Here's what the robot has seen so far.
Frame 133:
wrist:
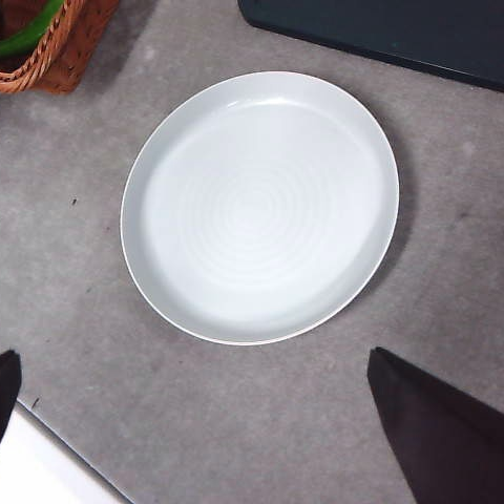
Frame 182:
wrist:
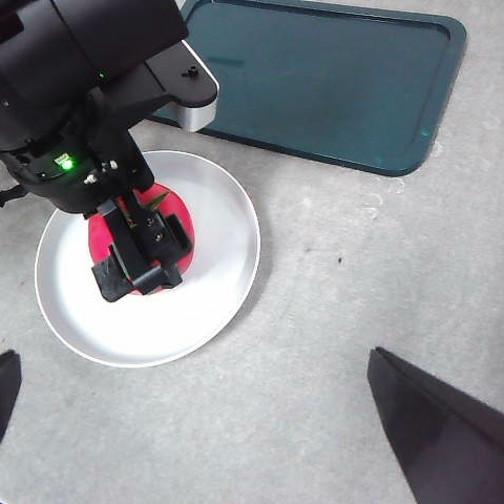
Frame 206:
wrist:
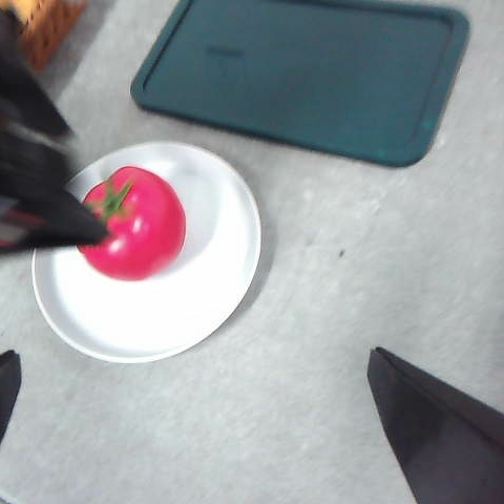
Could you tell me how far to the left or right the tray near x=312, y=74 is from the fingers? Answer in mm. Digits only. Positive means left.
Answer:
-102
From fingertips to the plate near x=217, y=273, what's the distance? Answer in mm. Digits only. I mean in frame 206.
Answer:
236
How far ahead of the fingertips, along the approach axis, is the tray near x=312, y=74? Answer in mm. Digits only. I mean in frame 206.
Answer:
333
